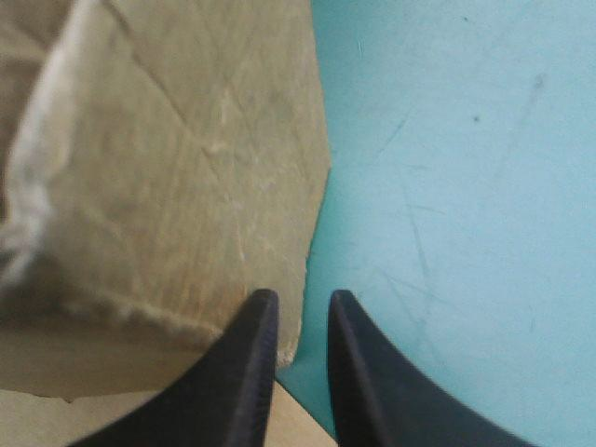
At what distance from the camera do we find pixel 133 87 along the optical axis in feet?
0.240

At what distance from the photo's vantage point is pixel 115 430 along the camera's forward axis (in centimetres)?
6.1

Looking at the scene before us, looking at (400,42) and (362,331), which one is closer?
(362,331)

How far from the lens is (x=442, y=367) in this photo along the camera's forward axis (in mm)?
203

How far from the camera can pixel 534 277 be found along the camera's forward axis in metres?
0.209

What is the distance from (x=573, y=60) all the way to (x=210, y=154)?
8.52 inches

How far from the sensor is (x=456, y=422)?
2.58 inches

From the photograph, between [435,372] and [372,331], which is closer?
[372,331]

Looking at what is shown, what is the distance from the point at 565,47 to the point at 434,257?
0.129 meters

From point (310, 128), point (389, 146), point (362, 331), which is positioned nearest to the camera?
point (362, 331)

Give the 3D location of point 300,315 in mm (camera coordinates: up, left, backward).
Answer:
(-53, -2, -215)

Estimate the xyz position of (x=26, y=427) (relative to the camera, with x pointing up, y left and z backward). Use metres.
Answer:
(-0.107, 0.128, -0.219)

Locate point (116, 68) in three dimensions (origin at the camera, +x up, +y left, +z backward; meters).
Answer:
(0.020, 0.027, -0.069)

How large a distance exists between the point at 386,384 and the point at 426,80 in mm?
200

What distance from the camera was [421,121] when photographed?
0.782 ft

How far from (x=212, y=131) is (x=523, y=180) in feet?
0.579

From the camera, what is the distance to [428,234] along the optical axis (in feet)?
0.723

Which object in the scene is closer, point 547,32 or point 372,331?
point 372,331

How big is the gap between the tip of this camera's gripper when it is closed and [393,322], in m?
0.101

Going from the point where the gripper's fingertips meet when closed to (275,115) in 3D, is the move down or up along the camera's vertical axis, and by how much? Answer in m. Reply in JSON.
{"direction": "up", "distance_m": 0.057}

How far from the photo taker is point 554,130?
227mm

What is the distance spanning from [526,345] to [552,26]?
162mm

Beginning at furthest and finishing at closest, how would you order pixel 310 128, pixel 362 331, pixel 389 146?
1. pixel 389 146
2. pixel 310 128
3. pixel 362 331

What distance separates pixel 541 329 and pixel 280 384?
118 millimetres

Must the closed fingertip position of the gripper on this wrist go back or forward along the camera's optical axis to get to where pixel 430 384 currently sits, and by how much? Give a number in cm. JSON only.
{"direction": "back", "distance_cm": 4.4}

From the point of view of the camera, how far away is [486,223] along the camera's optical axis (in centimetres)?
21.8

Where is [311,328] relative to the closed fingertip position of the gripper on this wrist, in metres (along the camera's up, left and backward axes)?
(-0.027, -0.005, -0.094)
